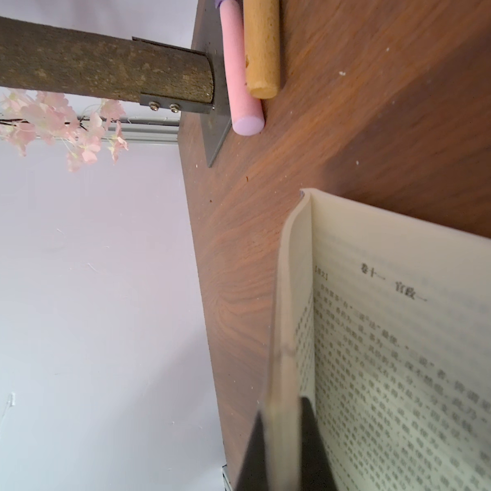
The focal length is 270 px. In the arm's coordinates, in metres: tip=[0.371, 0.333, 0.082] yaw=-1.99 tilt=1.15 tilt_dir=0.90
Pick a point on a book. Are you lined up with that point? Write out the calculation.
Book: pixel (464, 353)
Where the gripper would land, going straight down: (394, 359)
Gap right in the picture ≈ 0.025 m
Gap up in the picture ≈ 0.018 m
Picture right, in the arm's axes = (cos(yaw), sin(yaw)) = (cos(-1.99), sin(-1.99)) = (-0.407, -0.913)
Picture up, in the arm's axes = (-sin(yaw), cos(yaw)) = (0.913, -0.407)
Move = gap right × picture right + gap up × picture up = 0.025 × (-0.407, -0.913) + 0.018 × (0.913, -0.407) = (0.006, -0.030) m
Target = tip + move = (0.371, 0.333) + (0.006, -0.030) = (0.377, 0.303) m
Length of the move = √(0.006² + (-0.030)²) = 0.031 m
Lined up (within 0.02 m)? 0.031 ≥ 0.02, so no
